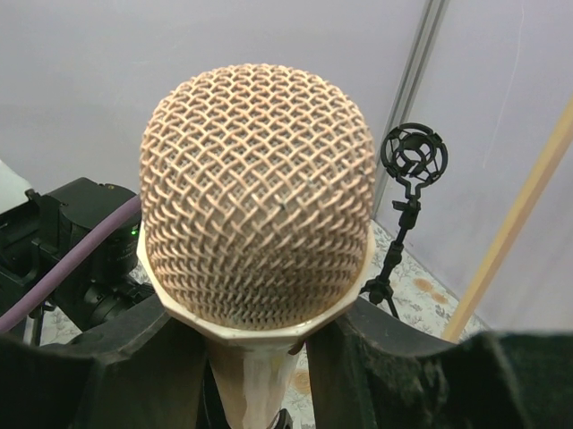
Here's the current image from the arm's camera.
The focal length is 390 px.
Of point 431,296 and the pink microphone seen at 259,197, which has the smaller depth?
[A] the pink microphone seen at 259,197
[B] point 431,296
[A] the pink microphone seen at 259,197
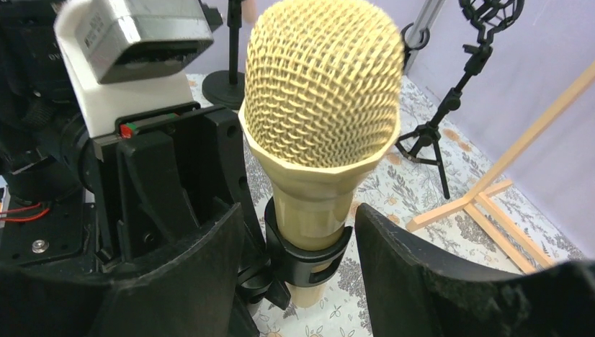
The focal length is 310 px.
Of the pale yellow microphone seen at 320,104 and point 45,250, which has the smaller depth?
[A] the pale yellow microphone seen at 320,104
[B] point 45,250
[A] the pale yellow microphone seen at 320,104
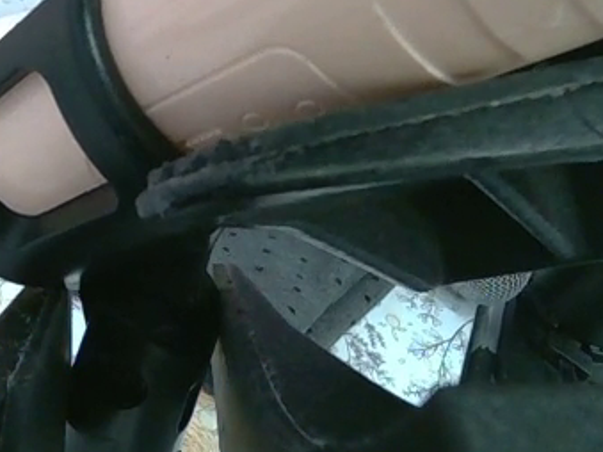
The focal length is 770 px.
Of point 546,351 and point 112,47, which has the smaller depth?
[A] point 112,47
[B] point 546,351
[A] point 112,47
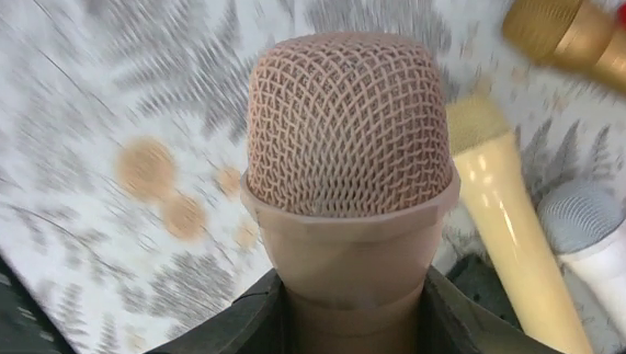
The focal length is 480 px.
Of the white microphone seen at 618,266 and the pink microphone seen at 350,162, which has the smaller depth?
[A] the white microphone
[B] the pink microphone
[B] the pink microphone
